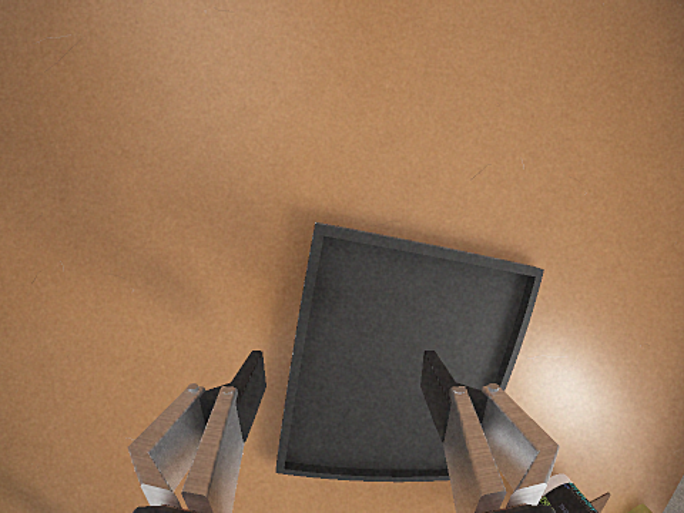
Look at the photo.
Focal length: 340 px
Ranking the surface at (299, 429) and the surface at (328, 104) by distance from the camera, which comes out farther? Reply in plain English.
The surface at (299, 429) is the farther one.
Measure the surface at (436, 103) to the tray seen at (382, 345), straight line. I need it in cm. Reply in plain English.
14.6 centimetres
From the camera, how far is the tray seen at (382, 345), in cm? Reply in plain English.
19.9 centimetres or so.
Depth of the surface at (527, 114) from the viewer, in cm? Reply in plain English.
The depth is 18.4 centimetres.
